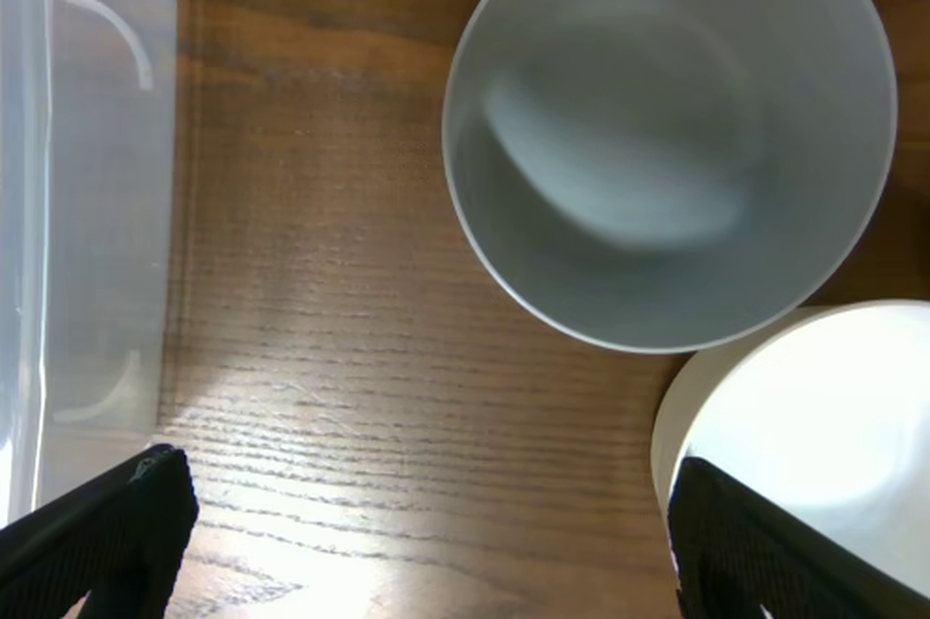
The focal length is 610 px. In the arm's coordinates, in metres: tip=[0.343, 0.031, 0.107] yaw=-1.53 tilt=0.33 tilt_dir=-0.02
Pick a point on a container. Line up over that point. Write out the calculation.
Container: pixel (4, 43)
Going straight down, the gripper lands at: (417, 345)
Gap right in the picture ≈ -0.138 m
Gap up in the picture ≈ 0.102 m
Picture right, in the arm's axes = (cos(yaw), sin(yaw)) = (cos(-1.53), sin(-1.53)) = (0.041, -0.999)
Picture up, in the arm's axes = (-sin(yaw), cos(yaw)) = (0.999, 0.041)
Move = gap right × picture right + gap up × picture up = -0.138 × (0.041, -0.999) + 0.102 × (0.999, 0.041) = (0.096, 0.142) m
Target = tip + move = (0.343, 0.031) + (0.096, 0.142) = (0.439, 0.173) m
Length of the move = √(0.096² + 0.142²) = 0.171 m
Already lined up (within 0.02 m)? 0.171 ≥ 0.02, so no
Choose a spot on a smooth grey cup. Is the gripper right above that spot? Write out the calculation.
Smooth grey cup: pixel (671, 123)
Going straight down, the gripper lands at: (417, 345)
Gap right in the picture ≈ 0.085 m
Gap up in the picture ≈ 0.078 m
Picture right, in the arm's axes = (cos(yaw), sin(yaw)) = (cos(-1.53), sin(-1.53)) = (0.041, -0.999)
Picture up, in the arm's axes = (-sin(yaw), cos(yaw)) = (0.999, 0.041)
Move = gap right × picture right + gap up × picture up = 0.085 × (0.041, -0.999) + 0.078 × (0.999, 0.041) = (0.081, -0.082) m
Target = tip + move = (0.343, 0.031) + (0.081, -0.082) = (0.424, -0.051) m
Length of the move = √(0.081² + (-0.082)²) = 0.115 m
Lined up (within 0.02 m)? 0.115 ≥ 0.02, so no
